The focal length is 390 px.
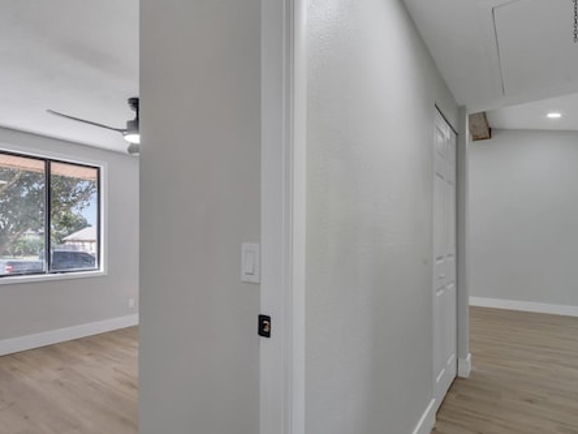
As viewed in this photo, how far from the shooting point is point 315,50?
1207 mm

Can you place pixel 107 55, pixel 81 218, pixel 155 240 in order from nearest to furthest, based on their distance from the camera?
pixel 155 240 → pixel 107 55 → pixel 81 218

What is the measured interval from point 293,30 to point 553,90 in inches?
118

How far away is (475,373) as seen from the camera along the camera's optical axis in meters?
3.60

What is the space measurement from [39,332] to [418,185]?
13.9 feet

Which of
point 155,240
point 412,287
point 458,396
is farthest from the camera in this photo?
point 458,396

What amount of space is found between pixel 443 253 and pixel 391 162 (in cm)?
137

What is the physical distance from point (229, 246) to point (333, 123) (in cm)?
53

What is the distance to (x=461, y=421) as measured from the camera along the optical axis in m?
2.66

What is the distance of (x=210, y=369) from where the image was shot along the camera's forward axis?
49.0 inches

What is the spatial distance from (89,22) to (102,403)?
258 cm

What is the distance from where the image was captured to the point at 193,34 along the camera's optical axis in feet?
4.40

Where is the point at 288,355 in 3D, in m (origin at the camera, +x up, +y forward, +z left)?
(-0.37, 1.04, 0.00)

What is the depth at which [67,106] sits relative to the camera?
337 cm

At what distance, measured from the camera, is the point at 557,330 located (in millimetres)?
5190

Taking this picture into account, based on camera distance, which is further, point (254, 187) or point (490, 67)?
point (490, 67)

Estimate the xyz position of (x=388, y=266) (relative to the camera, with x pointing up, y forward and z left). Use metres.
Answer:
(-0.23, 1.80, -0.44)

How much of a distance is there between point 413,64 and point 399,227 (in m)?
0.94

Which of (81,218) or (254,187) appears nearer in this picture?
(254,187)

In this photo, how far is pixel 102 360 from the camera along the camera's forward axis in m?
3.73

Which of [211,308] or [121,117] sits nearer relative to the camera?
[211,308]

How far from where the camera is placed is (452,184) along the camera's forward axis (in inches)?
134

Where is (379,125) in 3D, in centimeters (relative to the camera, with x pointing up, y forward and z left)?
(39, 172, -38)
